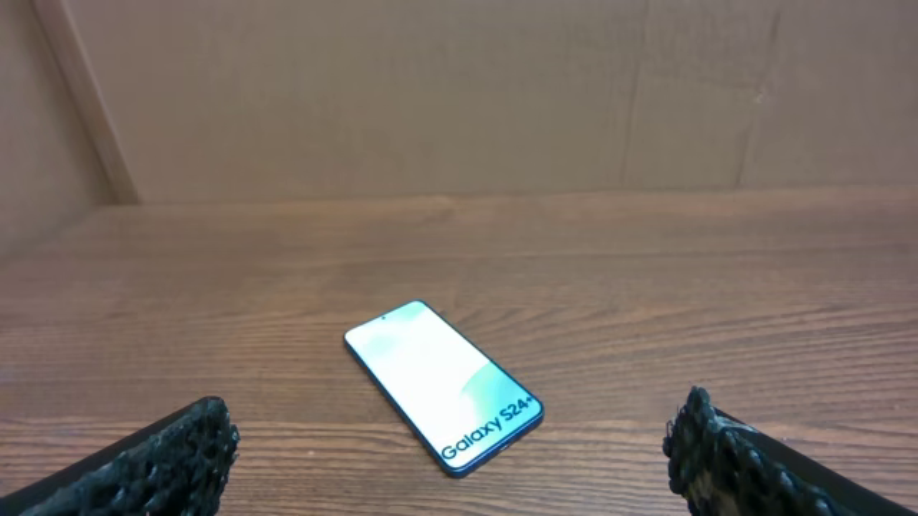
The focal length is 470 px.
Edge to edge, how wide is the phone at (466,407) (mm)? about 73 millimeters
